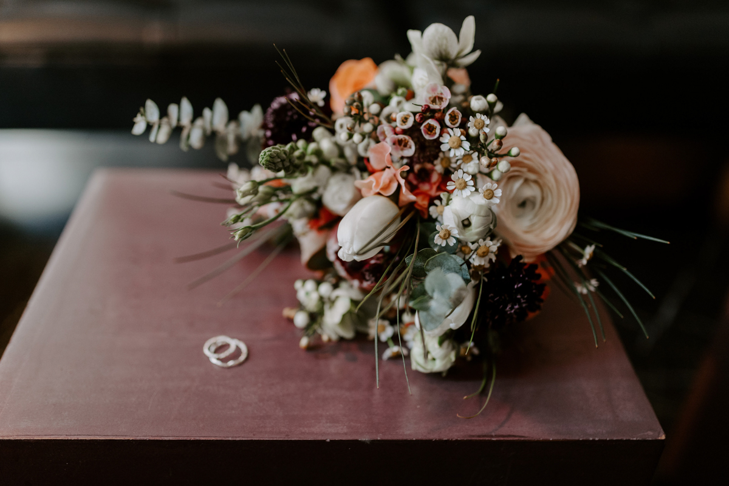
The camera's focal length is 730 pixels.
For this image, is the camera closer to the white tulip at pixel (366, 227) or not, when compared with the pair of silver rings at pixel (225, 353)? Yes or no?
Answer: yes
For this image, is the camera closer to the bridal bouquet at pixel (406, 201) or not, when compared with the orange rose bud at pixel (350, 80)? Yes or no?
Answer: yes
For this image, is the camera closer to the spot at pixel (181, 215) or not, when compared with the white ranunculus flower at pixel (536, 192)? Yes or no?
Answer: no
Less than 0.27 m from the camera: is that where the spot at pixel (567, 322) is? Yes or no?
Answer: no
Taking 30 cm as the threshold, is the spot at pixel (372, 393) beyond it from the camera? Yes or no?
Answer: yes
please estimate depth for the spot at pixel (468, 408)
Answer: approx. 0.436 m
